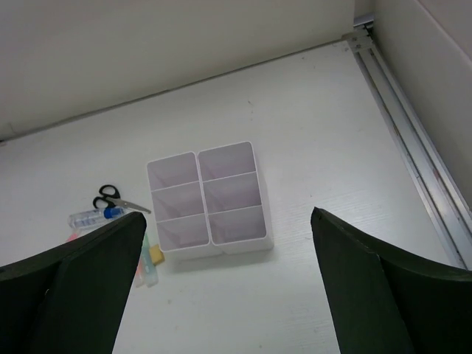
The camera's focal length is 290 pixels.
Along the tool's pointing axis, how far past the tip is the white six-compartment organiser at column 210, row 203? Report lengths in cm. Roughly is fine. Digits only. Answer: 21
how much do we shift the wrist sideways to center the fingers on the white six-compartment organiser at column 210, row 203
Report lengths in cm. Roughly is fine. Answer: left: 4
